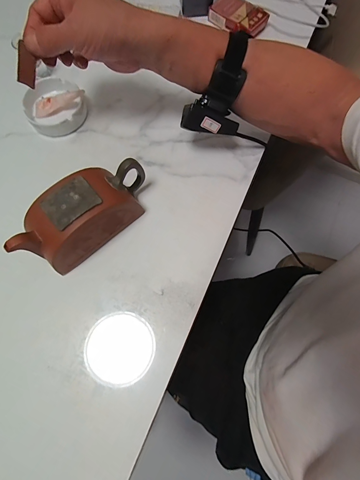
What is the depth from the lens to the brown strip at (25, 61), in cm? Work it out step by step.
Opposite edges: (22, 39), (21, 83)
True span across the line of sight ~ 4.8 cm
Span in the image = sqrt((22 - 21)**2 + (83 - 39)**2) = 44 px
Focal length ~ 270 px
Distance = focal length * true span / span in the image = 270 * 4.8 / 44 = 29.5 cm
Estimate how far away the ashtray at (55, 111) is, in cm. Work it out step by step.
Opposite edges: (23, 106), (87, 106)
True span across the line of sight ~ 9.6 cm
Span in the image = 87 - 23 = 64 px
Distance = focal length * true span / span in the image = 270 * 9.6 / 64 = 40.5 cm
